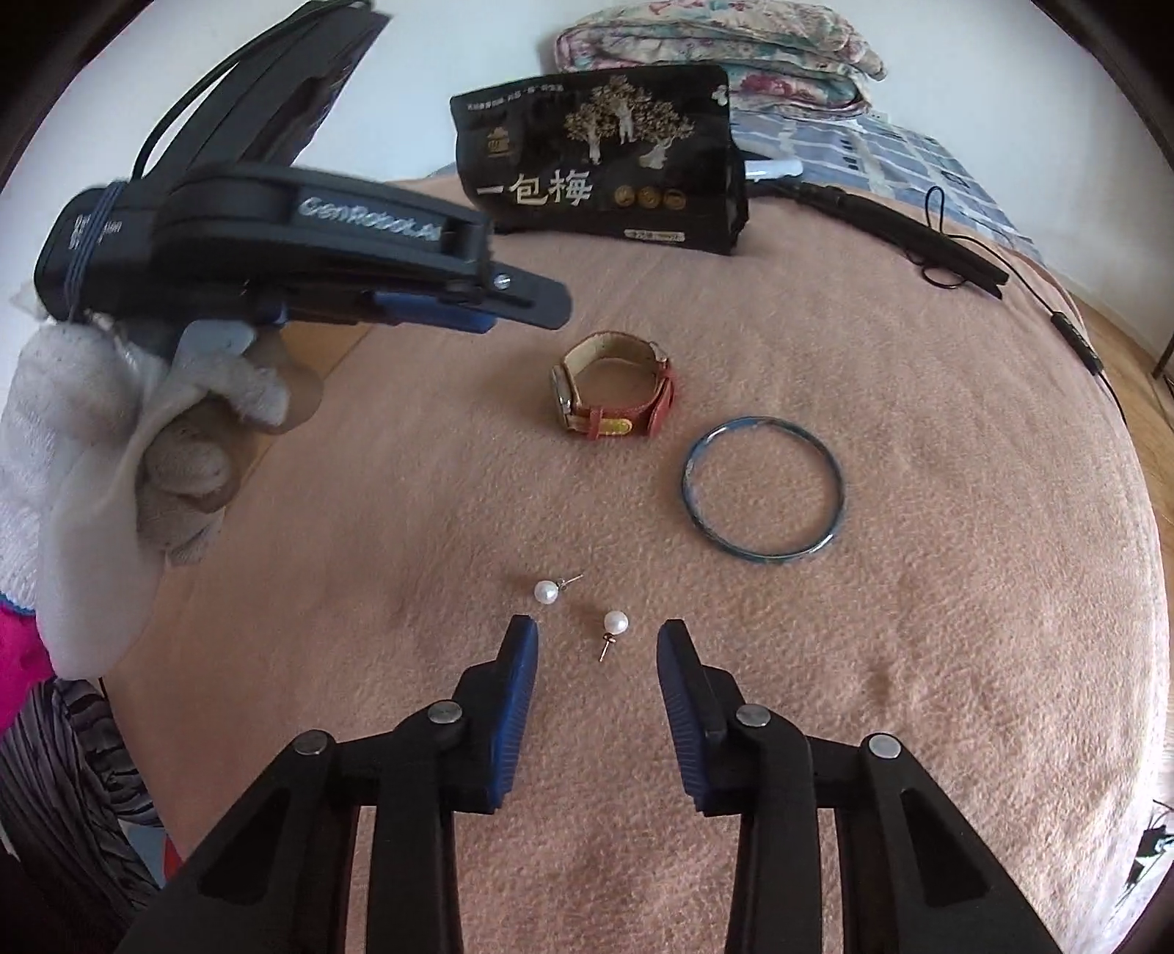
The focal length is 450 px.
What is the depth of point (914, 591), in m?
0.143
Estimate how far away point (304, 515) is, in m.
0.213
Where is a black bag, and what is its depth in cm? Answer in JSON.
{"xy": [625, 153], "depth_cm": 24.8}
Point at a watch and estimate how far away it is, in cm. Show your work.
Location: (596, 422)
Edges: (553, 388), (674, 380)
Size in the image = √((674 − 553)² + (388 − 380)²) = 121 px
Real size ≈ 5.5 cm
Distance from the camera = focal length × real size ÷ size in the image = 450 × 5.5 ÷ 121 = 20.5 cm
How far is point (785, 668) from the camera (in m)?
0.141
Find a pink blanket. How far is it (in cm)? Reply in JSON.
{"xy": [943, 395], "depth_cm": 18.8}
